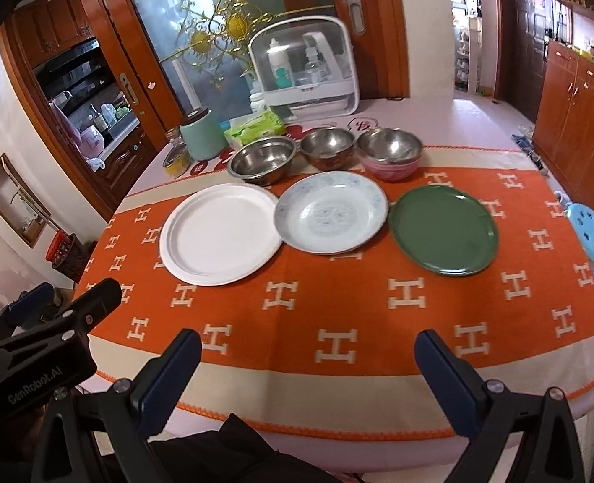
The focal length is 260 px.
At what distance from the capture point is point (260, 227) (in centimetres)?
43.3

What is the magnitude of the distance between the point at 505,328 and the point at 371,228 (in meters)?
0.24

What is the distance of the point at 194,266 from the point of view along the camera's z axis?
1.298 feet

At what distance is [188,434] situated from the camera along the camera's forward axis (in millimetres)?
247

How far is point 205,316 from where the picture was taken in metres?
0.36

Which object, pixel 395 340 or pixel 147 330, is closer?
pixel 395 340

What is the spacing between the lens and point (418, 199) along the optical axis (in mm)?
381

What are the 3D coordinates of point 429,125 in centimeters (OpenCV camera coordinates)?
(33.3, -30.2, 54.3)

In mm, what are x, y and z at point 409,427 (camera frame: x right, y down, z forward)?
(121, 201, 204)

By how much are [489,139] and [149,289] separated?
2.716 ft

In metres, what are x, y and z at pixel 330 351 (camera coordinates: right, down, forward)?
(0.040, 0.132, 0.286)

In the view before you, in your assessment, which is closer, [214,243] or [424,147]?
[214,243]

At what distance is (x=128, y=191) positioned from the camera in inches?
56.39

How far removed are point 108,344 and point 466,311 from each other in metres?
0.60

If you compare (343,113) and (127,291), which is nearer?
(127,291)

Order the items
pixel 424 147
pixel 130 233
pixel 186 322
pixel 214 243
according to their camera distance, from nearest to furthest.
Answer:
pixel 186 322
pixel 214 243
pixel 424 147
pixel 130 233

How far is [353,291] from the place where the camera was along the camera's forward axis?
0.33 metres

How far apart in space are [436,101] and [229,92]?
0.69 metres

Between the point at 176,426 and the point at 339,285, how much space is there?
30.9 centimetres

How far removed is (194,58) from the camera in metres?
0.66

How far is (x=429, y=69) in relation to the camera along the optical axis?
0.58m

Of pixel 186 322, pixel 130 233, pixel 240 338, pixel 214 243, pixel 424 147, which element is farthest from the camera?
pixel 130 233

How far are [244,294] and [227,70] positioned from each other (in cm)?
75.1
